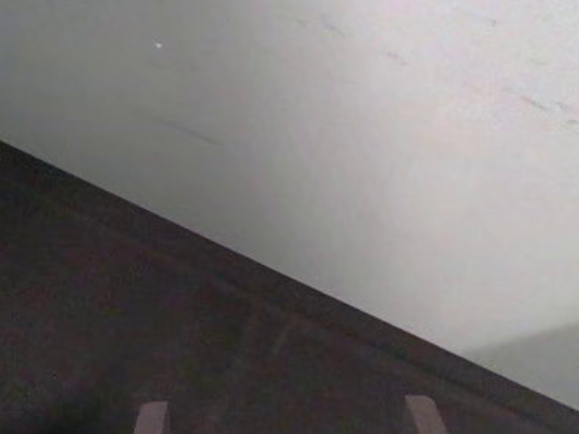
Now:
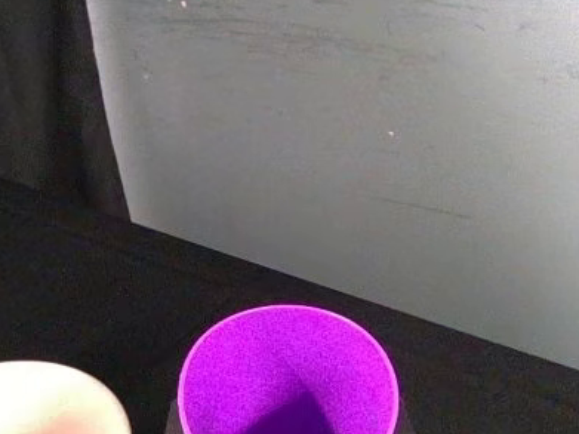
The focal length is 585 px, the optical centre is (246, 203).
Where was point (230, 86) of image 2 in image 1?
out of view
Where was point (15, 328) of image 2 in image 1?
out of view
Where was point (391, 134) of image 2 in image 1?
[159, 46]
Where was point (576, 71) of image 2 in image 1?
[330, 22]
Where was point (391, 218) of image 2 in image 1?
[145, 133]
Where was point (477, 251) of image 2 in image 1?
[218, 177]
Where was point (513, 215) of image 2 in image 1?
[254, 147]
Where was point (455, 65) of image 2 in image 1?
out of view
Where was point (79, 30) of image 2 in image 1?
out of view
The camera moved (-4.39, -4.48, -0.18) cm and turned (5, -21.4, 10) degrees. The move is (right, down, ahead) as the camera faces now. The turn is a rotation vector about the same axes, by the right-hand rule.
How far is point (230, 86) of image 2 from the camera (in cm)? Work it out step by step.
Same point in image 1: out of view, so can't triangulate
Depth ≈ 82.8 cm
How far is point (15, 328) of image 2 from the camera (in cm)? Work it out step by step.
Same point in image 1: out of view, so can't triangulate
Depth ≈ 45.0 cm
